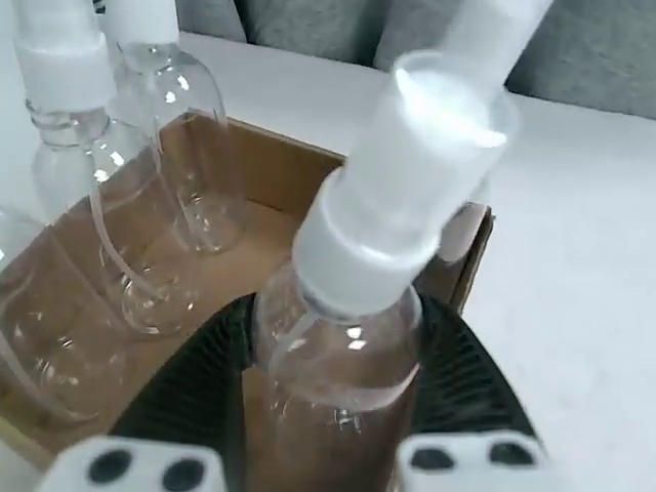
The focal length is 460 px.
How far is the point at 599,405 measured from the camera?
206 mm

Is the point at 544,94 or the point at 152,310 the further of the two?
the point at 544,94

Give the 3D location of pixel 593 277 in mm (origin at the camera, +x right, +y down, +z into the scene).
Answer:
(138, 17, 250)

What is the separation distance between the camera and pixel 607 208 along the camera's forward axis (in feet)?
0.934

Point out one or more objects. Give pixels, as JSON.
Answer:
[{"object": "capped spray bottle", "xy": [342, 375]}]

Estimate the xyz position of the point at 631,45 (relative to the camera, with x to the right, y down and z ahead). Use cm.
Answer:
(19.2, -13.1, 30.1)

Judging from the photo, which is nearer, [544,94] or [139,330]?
[139,330]

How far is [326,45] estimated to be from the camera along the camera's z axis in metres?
0.379

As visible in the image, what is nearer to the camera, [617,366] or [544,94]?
[617,366]

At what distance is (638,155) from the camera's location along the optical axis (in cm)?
31.7

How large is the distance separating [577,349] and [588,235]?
0.260 feet

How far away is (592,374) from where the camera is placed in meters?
0.215

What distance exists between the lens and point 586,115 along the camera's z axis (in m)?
0.342

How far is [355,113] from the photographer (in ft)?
1.092

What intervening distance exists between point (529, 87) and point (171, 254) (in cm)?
28.2

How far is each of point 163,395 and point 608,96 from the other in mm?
361

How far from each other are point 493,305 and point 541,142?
148mm

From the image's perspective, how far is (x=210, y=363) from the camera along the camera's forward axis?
0.102 meters
